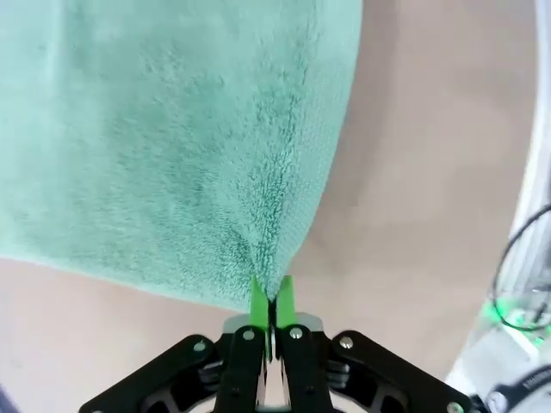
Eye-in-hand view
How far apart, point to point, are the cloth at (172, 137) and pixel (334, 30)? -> about 10.5 cm
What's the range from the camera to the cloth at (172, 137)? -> about 16.4 cm
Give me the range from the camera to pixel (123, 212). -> about 17.6 cm
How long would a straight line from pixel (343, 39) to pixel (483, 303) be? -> about 23.1 cm
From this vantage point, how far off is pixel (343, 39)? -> about 14.5 cm
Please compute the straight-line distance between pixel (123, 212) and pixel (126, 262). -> about 3.5 cm
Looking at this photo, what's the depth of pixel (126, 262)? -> about 18.7 cm
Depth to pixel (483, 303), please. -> about 21.6 cm
